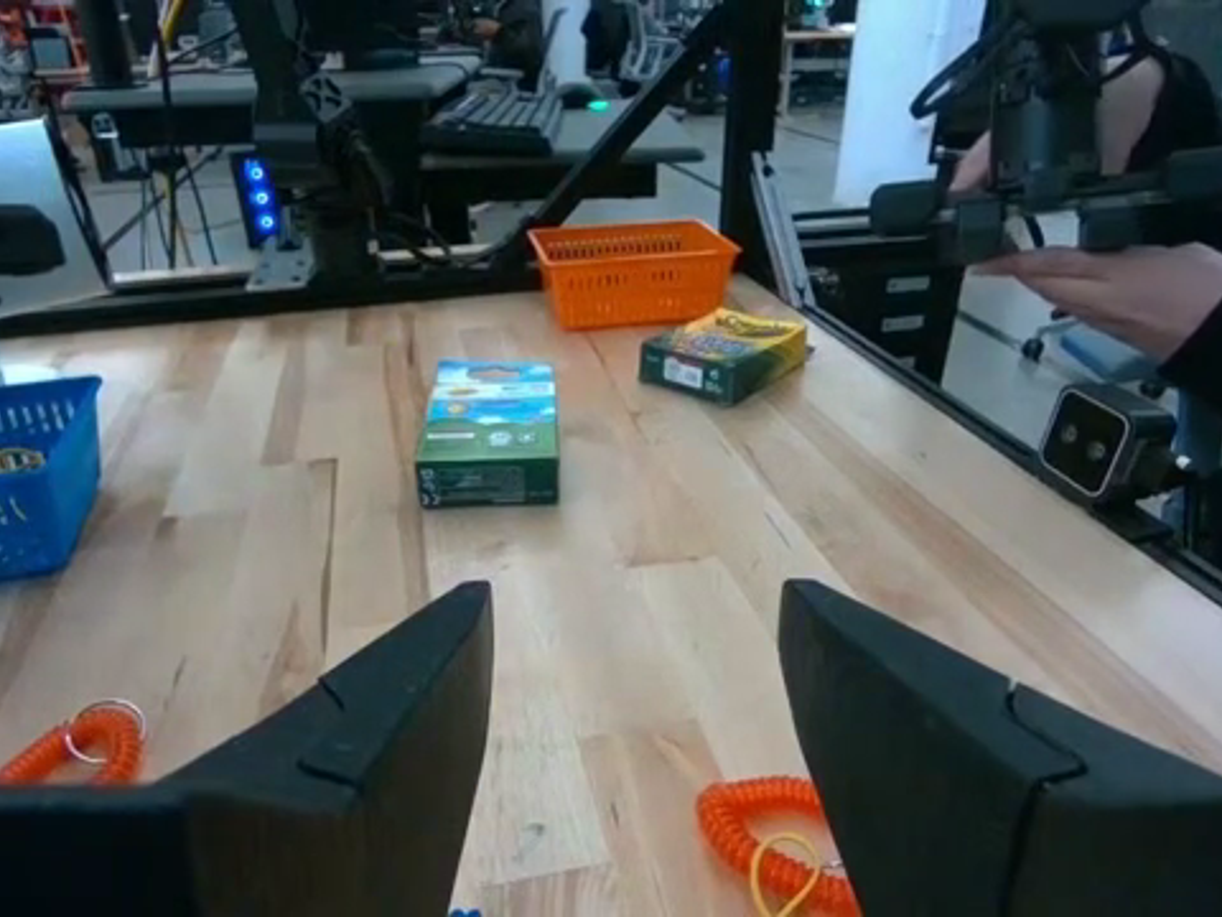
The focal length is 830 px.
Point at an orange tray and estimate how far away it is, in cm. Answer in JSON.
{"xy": [630, 271], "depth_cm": 63.7}
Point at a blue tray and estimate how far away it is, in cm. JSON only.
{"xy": [3, 520], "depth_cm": 35.6}
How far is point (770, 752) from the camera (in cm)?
27.9
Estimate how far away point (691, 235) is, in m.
0.713
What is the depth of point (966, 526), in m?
0.396
